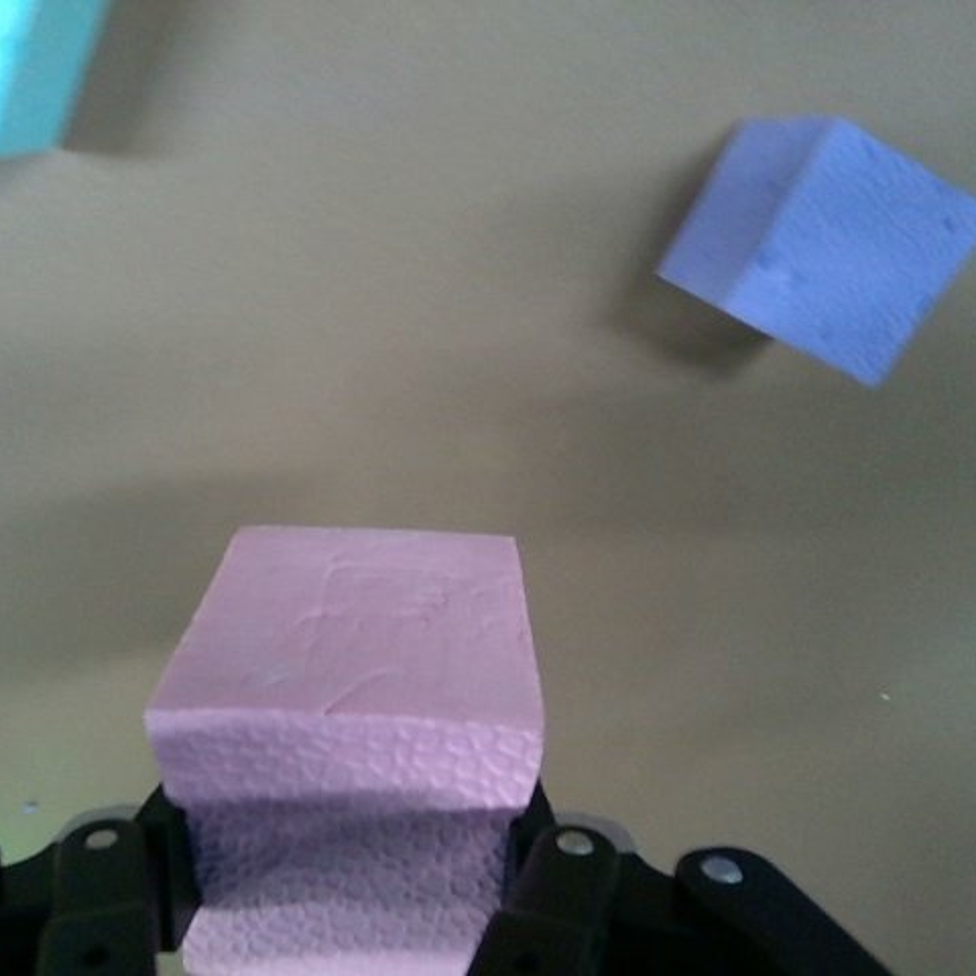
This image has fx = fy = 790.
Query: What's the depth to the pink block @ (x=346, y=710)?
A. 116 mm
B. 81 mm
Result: A. 116 mm
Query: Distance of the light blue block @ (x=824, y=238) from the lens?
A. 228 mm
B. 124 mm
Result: A. 228 mm
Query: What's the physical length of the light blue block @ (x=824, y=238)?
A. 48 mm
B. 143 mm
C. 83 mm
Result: C. 83 mm
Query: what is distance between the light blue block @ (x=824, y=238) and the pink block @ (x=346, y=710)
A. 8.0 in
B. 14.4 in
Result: A. 8.0 in
